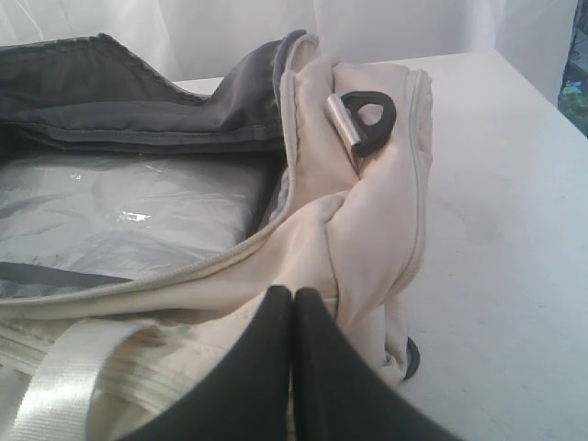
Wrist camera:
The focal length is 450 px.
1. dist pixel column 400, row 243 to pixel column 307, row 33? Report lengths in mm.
approx. 258 mm
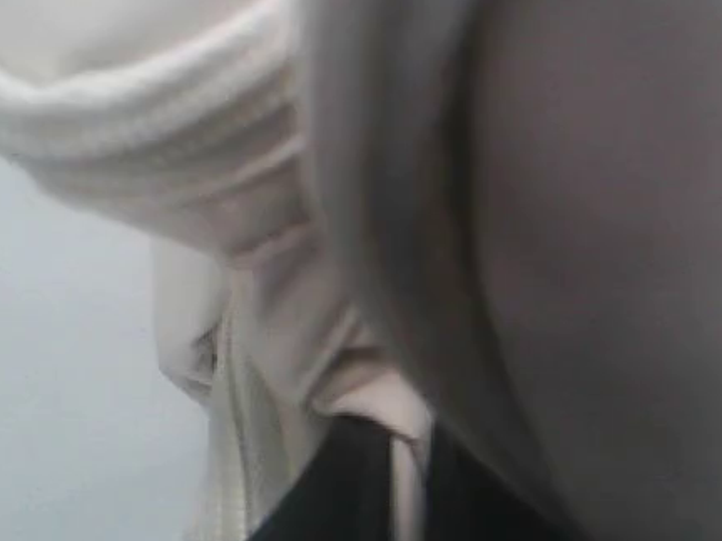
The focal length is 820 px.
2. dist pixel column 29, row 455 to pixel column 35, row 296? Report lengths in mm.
approx. 42 mm
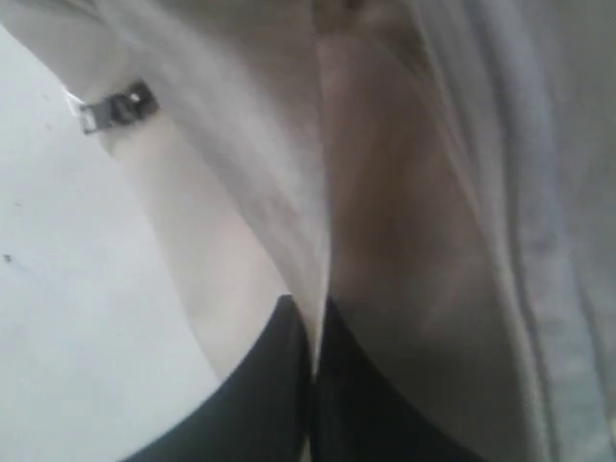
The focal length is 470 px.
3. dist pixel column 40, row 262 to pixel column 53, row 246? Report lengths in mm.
approx. 8 mm
